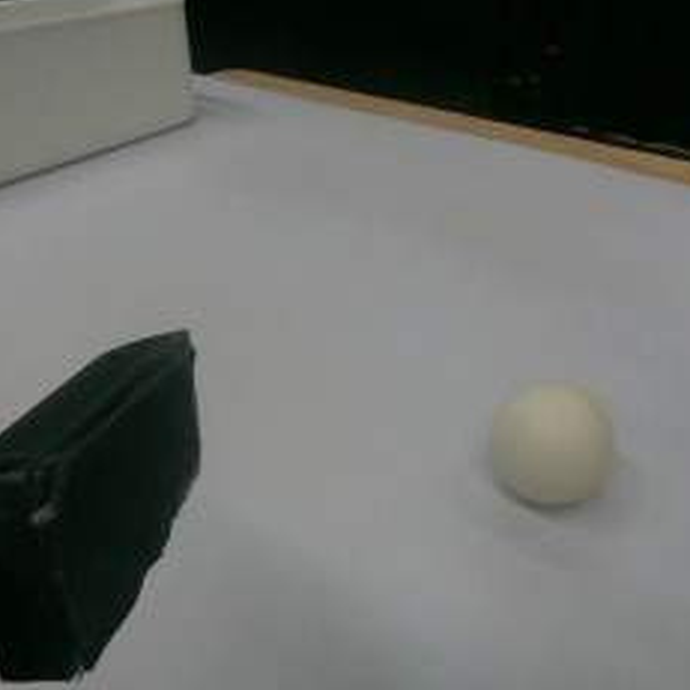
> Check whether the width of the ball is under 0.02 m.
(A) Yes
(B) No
B
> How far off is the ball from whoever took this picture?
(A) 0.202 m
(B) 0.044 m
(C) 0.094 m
A
